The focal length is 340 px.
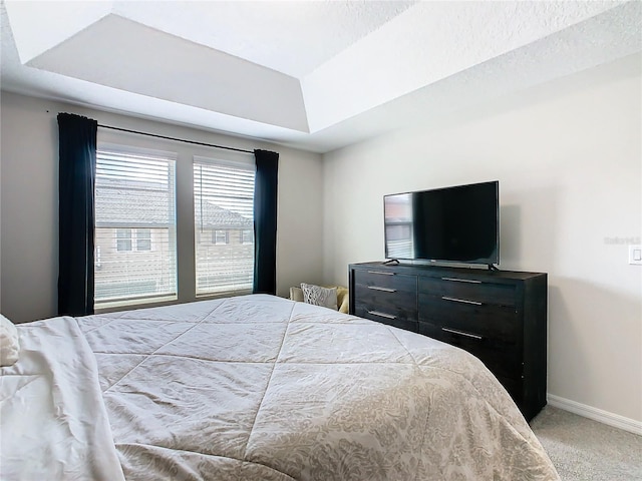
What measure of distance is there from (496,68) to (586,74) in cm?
67

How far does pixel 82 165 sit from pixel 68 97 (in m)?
0.52

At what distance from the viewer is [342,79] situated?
2850mm

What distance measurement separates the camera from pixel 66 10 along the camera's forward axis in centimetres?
205

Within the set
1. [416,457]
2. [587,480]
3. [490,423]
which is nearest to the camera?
[416,457]

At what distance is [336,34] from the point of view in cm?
243

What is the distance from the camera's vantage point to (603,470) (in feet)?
5.84

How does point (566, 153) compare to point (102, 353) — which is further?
point (566, 153)

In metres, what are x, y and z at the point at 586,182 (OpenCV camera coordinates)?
(1.78, -0.39, 2.31)

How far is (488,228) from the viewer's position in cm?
254

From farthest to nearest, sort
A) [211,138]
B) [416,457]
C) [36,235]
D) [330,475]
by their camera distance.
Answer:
1. [211,138]
2. [36,235]
3. [416,457]
4. [330,475]

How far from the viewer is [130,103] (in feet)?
9.09

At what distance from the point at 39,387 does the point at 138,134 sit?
8.84 ft

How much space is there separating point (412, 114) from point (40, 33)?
267cm

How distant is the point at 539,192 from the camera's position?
2537mm

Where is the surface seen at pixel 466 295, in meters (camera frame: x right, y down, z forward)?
(1.04, 0.39, 2.44)

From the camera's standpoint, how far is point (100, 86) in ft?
8.02

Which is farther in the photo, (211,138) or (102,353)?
(211,138)

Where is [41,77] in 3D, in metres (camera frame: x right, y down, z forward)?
(-1.90, -1.11, 2.34)

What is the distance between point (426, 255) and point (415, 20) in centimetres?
174

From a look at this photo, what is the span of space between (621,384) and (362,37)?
9.45 ft

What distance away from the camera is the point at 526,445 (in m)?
1.20

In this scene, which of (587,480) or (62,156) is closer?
(587,480)
